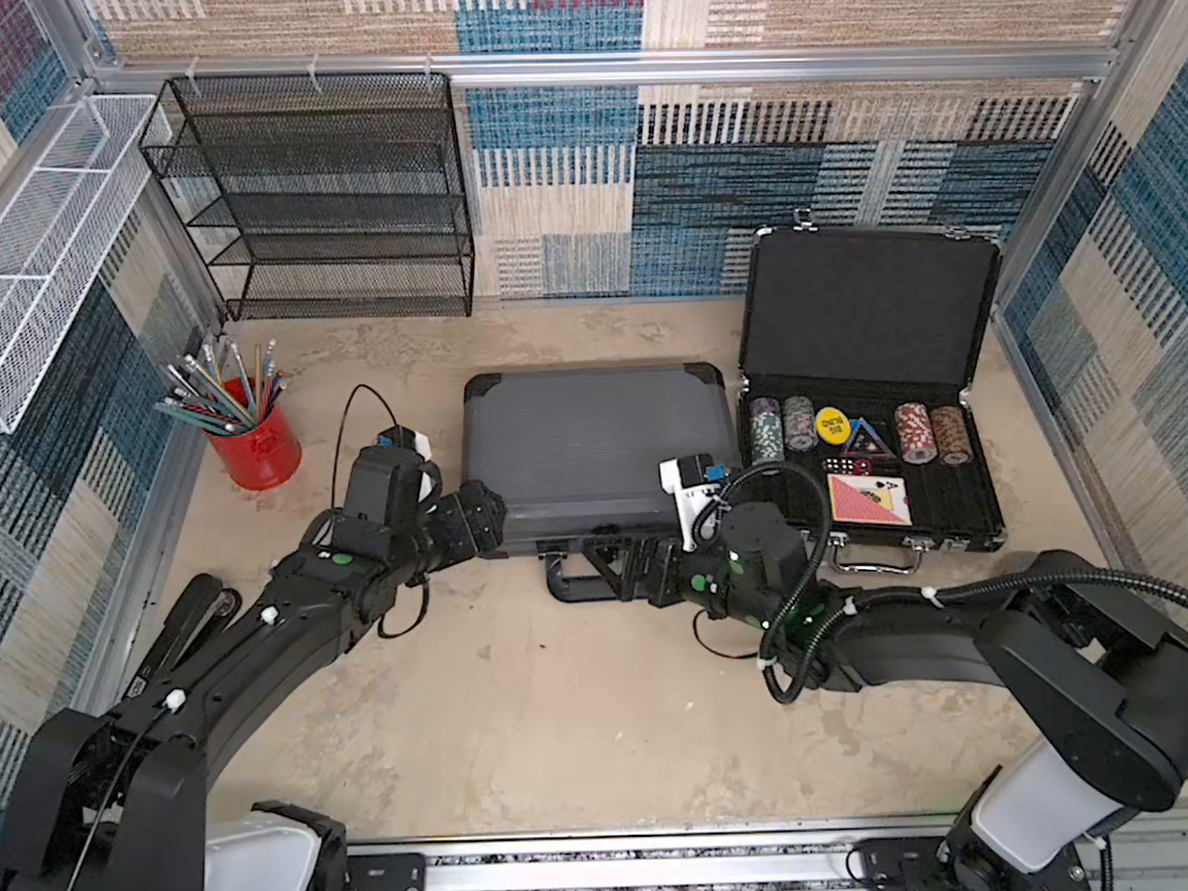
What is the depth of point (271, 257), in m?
1.17
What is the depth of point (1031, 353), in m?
1.19
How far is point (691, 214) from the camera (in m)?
1.16
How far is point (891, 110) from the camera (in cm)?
103.8
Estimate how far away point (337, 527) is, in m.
0.68
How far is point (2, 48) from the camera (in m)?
0.82
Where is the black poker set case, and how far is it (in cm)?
(871, 346), 105.9 cm
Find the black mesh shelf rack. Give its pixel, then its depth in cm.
(316, 187), 110.9 cm
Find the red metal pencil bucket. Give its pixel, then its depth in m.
(264, 456), 0.978 m
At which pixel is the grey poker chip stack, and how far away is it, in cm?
(797, 412), 105.0 cm
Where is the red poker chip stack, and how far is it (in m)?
(914, 428), 1.025 m
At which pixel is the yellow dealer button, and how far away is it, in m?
(833, 426), 1.053 m
